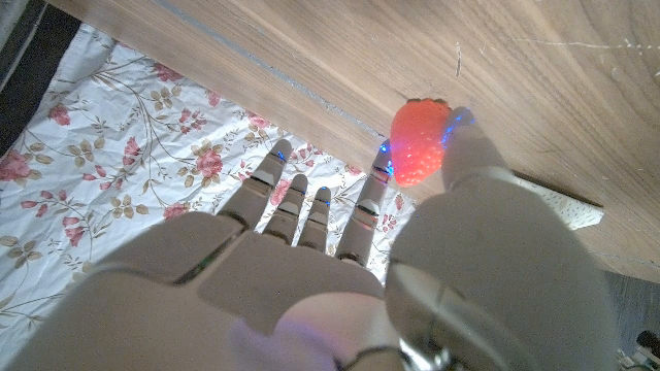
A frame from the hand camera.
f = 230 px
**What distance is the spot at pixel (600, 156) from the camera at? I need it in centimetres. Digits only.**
23.3

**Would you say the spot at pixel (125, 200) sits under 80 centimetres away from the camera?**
yes

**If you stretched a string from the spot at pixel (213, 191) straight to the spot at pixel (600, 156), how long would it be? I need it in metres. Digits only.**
0.629

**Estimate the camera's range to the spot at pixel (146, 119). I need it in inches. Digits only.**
19.4

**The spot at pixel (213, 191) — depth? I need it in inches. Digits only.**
21.2

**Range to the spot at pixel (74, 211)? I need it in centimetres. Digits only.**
45.8

